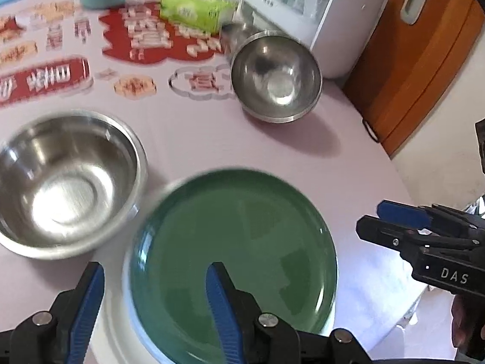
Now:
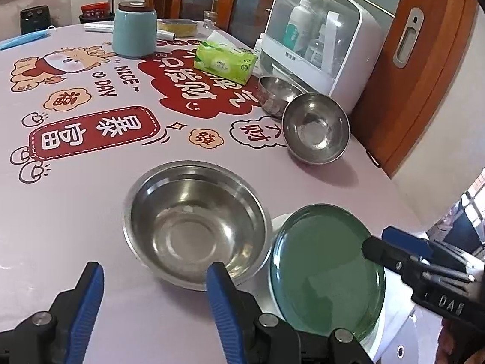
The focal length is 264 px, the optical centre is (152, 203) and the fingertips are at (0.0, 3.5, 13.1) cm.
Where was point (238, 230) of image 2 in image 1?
[121, 191]
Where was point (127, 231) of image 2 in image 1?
out of view
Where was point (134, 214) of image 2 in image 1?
out of view
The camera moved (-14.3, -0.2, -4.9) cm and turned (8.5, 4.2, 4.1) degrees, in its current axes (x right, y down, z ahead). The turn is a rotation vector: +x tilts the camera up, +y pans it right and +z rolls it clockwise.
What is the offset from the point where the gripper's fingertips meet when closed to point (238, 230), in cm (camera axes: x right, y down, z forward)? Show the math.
In image 1: (121, 191)
Lens distortion: small
With the camera's turn undone = (121, 191) rotated by (-8.5, -4.2, -4.1) degrees = (102, 233)
Shift in x = 102 - 238 = -136 px
Pixels from centre = 102 - 152 = -50 px
Depth = (focal length × move right - pixels from centre × move ahead) / shift = (264 × (-14.3) - (-50) × (-4.9)) / (-136) = (-3775.2 - 245) / (-136) = -4020.2 / (-136) = 29.6 cm
Right of the camera ≈ 10.1 cm
Down from the camera ≈ 3.2 cm
From the fingertips = (right, down, depth) - fingertips = (10.1, 3.2, 29.6) - (0.0, 3.5, 13.1) = (10.1, -0.3, 16.5) cm
If I closed now, would that point be between the fingertips? no
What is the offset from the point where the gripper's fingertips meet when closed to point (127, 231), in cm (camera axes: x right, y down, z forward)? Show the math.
In image 1: out of view, so can't triangulate
Depth by eye ≈ 23.7 cm
Right of the camera = (x - centre x) × depth / focal length = (127 - 152) × 23.7 / 264 = -2.2 cm
Down from the camera = (y - centre y) × depth / focal length = (231 - 203) × 23.7 / 264 = 2.5 cm
From the fingertips = (right, down, depth) - fingertips = (-2.2, 2.5, 23.7) - (0.0, 3.5, 13.1) = (-2.2, -1.0, 10.6) cm
If I closed now, would that point be between the fingertips? no
